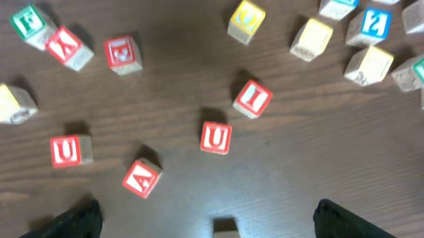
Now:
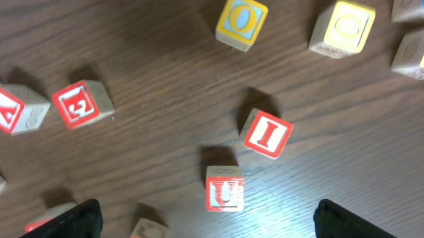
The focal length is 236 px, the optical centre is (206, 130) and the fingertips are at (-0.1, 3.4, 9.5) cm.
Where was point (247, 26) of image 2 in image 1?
[250, 22]
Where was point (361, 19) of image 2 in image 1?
[323, 33]
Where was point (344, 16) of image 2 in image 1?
[313, 28]
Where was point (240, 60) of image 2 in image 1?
[241, 50]
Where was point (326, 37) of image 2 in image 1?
[300, 40]
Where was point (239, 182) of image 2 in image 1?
[228, 131]
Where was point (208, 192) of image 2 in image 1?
[203, 135]
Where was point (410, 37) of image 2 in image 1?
[355, 55]
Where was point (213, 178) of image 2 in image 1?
[209, 124]
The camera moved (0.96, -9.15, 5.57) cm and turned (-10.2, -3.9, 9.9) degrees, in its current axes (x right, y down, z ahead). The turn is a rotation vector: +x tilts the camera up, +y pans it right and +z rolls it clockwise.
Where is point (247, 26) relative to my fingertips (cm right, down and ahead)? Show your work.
Same point in image 1: (250, 22)
Lens distortion: small
Without the rotation = (250, 22) rotated by (10.2, 3.9, -9.9) degrees = (247, -44)
Parallax in y = -44 - 26 = -70 px
Pixels from centre = -44 - 130 = -174 px
Depth = (focal length * move down - pixels from centre * move ahead) / parallax = (236 * (-9.15) - (-174) * 5.57) / (-70) = (-2159.4 - (-969.18)) / (-70) = -1190.22 / (-70) = 17.0 cm
Right of the camera = (x - centre x) * depth / focal length = (247 - 206) * 17.0 / 236 = 3.0 cm
Down from the camera = (y - centre y) * depth / focal length = (26 - 130) * 17.0 / 236 = -7.5 cm
Offset = (right, down, depth) - fingertips = (3.0, -7.5, 17.0) - (-0.1, 3.4, 9.5) = (3.1, -10.9, 7.5) cm
Between the fingers? no
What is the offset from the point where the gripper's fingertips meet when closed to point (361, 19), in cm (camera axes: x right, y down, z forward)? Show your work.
Same point in image 1: (323, 33)
Lens distortion: small
Without the rotation = (323, 33) rotated by (10.2, 3.9, -9.9) degrees = (332, -49)
Parallax in y = -49 - 19 = -68 px
Pixels from centre = -49 - 130 = -179 px
Depth = (focal length * move down - pixels from centre * move ahead) / parallax = (236 * (-9.15) - (-179) * 5.57) / (-68) = (-2159.4 - (-997.03)) / (-68) = -1162.37 / (-68) = 17.1 cm
Right of the camera ≈ 11.4 cm
Down from the camera ≈ -8.1 cm
Offset = (right, down, depth) - fingertips = (11.4, -8.1, 17.1) - (-0.1, 3.4, 9.5) = (11.5, -11.5, 7.6) cm
Between the fingers? no
